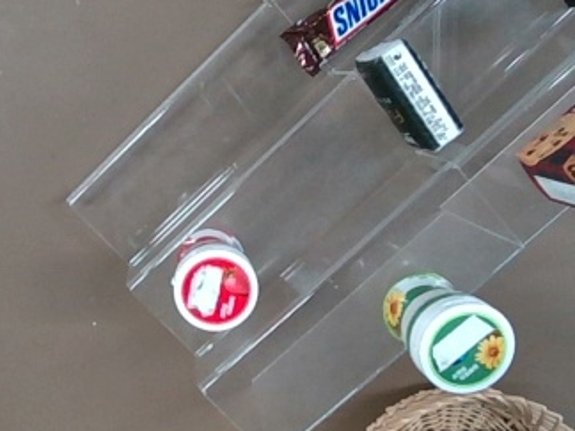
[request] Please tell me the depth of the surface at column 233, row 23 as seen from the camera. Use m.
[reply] About 0.575 metres
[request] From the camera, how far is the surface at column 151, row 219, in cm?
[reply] About 59.0 centimetres
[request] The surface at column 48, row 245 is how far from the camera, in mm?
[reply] About 582 millimetres
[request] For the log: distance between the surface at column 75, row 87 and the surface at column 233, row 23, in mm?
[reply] About 138 millimetres
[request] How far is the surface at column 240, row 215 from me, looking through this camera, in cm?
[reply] About 60.6 centimetres
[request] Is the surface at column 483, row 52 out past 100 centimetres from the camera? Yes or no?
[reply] No
